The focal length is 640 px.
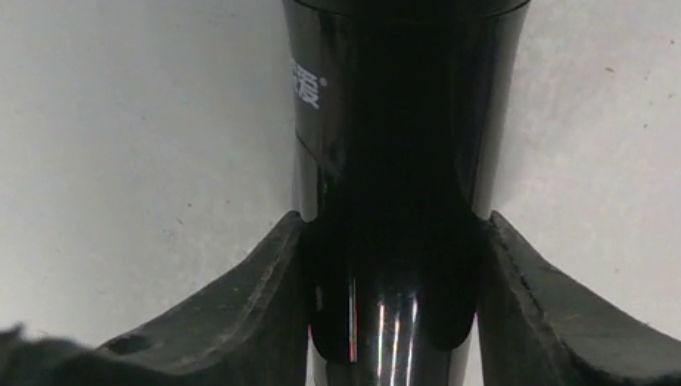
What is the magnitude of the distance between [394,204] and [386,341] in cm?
3.3

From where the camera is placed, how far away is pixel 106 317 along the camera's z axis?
0.561 feet

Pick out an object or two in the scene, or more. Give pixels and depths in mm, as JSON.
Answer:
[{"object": "glossy black barrel", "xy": [403, 89], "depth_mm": 92}]

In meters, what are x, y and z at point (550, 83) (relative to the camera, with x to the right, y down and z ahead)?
(0.045, -0.024, 0.132)

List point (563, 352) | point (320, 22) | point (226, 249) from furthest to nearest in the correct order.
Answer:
point (226, 249) → point (320, 22) → point (563, 352)

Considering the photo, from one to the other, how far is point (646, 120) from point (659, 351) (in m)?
0.082

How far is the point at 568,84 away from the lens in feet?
0.434

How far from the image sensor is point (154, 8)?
125 mm

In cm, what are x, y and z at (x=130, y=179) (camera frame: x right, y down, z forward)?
(-4.7, -0.3, 14.7)

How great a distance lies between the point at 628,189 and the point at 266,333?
104 millimetres

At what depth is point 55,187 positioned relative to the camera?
0.149 meters

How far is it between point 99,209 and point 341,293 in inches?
2.54

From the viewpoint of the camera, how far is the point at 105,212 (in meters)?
0.152

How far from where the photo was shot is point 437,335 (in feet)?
0.413

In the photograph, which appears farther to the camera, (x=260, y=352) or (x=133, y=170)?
(x=133, y=170)

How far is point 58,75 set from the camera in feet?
0.439

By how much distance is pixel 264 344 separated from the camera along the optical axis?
0.263ft

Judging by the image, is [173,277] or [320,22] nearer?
[320,22]
